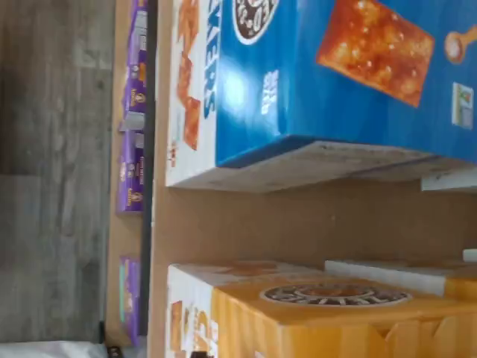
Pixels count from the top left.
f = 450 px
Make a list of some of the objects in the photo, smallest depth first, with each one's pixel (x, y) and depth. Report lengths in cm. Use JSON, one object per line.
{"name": "blue cracker box", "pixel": [266, 95], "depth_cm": 14.7}
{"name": "yellow cracker box", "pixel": [456, 280], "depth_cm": 22.7}
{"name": "purple snack box", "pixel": [130, 192], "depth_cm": 75.3}
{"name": "purple snack box", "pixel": [134, 107], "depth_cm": 76.9}
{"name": "purple snack box", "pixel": [130, 267], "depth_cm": 78.9}

